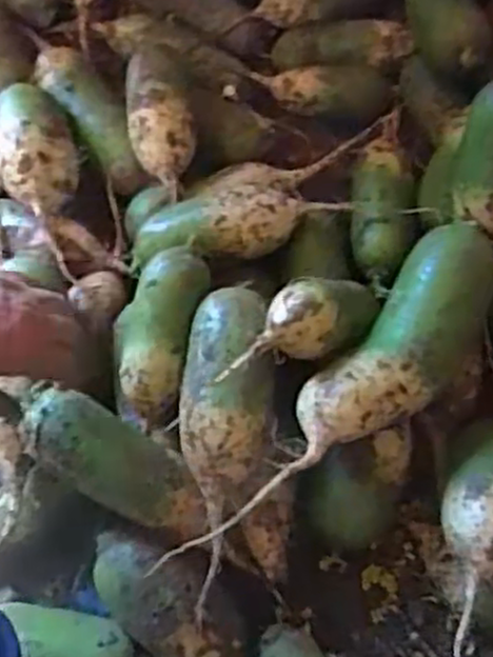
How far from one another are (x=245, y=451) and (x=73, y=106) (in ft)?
1.275

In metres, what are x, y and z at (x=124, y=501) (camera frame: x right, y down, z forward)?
(-0.086, 0.123, 0.570)

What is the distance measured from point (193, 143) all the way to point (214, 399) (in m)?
0.259

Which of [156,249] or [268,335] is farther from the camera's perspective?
[156,249]

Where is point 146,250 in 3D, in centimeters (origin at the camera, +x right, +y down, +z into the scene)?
(-7.9, -6.3, 64.6)

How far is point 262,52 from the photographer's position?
2.592ft

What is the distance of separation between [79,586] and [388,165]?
0.433 metres

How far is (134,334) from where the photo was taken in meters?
0.596

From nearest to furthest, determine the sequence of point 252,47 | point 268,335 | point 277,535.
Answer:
1. point 268,335
2. point 277,535
3. point 252,47

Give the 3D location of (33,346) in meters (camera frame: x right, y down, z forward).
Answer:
(-0.128, 0.011, 0.492)

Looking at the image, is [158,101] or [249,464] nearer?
[249,464]

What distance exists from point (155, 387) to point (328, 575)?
200 millimetres

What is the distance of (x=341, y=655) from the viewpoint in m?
0.586

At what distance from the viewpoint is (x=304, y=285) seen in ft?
1.808

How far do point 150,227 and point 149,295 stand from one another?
0.261ft

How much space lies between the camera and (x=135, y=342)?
595 mm

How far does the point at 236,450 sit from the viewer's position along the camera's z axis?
0.551 m

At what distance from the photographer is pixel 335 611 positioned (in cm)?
60.7

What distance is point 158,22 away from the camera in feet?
2.647

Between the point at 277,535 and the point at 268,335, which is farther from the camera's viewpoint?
the point at 277,535

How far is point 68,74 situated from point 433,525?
1.713ft

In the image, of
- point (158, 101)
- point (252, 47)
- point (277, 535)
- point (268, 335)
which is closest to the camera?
point (268, 335)

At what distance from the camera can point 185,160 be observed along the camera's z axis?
2.276 feet
